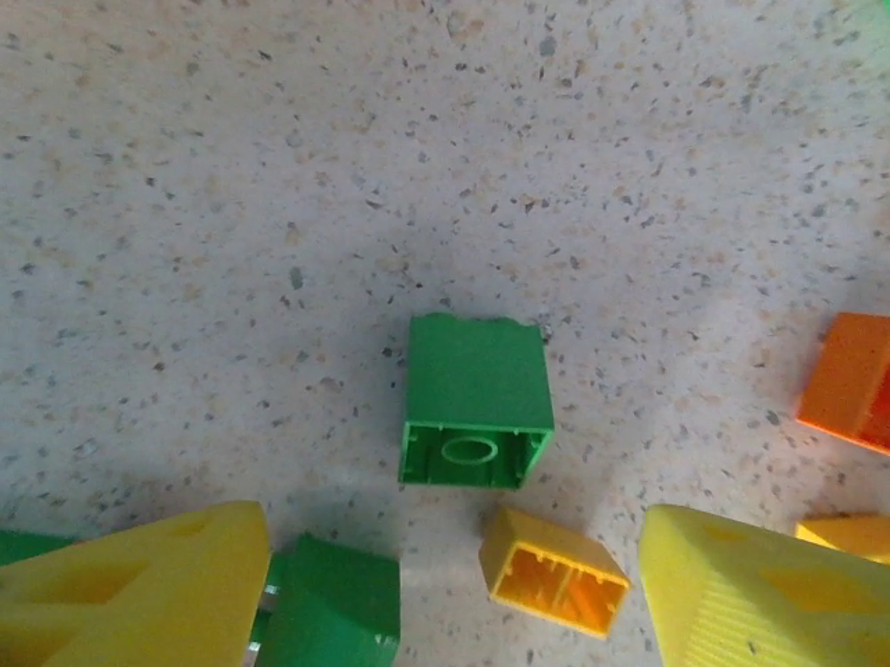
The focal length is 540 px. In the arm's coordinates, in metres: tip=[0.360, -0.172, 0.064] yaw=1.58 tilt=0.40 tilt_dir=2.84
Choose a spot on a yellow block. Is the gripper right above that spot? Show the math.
Yellow block: pixel (548, 570)
Where the gripper would land: (433, 460)
Gap right in the picture ≈ 0.027 m
Gap up in the picture ≈ -0.026 m
Picture right, in the arm's axes = (cos(yaw), sin(yaw)) = (cos(1.58), sin(1.58)) = (-0.009, 1.000)
Picture up, in the arm's axes = (-sin(yaw), cos(yaw)) = (-1.000, -0.009)
Move = gap right × picture right + gap up × picture up = 0.027 × (-0.009, 1.000) + (-0.026) × (-1.000, -0.009) = (0.026, 0.027) m
Goal = tip + move = (0.360, -0.172) + (0.026, 0.027) = (0.386, -0.145) m
Length of the move = √(0.026² + 0.027²) = 0.037 m
Lined up (within 0.02 m)? 0.037 ≥ 0.02, so no
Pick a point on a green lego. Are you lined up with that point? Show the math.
Green lego: pixel (480, 410)
Where the gripper would land: (433, 460)
Gap right in the picture ≈ 0.009 m
Gap up in the picture ≈ 0.015 m
Picture right, in the arm's axes = (cos(yaw), sin(yaw)) = (cos(1.58), sin(1.58)) = (-0.009, 1.000)
Picture up, in the arm's axes = (-sin(yaw), cos(yaw)) = (-1.000, -0.009)
Move = gap right × picture right + gap up × picture up = 0.009 × (-0.009, 1.000) + 0.015 × (-1.000, -0.009) = (-0.015, 0.009) m
Goal = tip + move = (0.360, -0.172) + (-0.015, 0.009) = (0.345, -0.163) m
Length of the move = √((-0.015)² + 0.009²) = 0.017 m
Lined up (within 0.02 m)? 0.017 < 0.02, so yes
